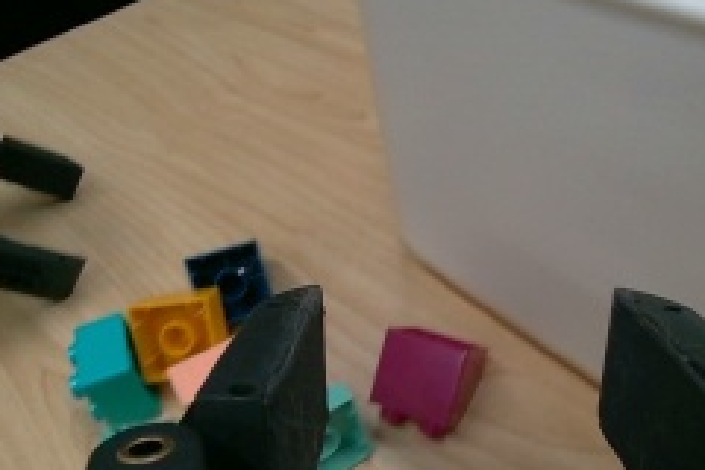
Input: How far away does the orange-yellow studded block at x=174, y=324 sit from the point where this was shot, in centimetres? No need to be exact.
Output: Around 25 cm
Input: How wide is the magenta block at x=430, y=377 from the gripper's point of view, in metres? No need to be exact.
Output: Around 0.03 m
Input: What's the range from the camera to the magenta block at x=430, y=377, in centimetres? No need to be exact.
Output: Around 23 cm
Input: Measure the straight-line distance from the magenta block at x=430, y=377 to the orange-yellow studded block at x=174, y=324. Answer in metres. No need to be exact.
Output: Around 0.10 m
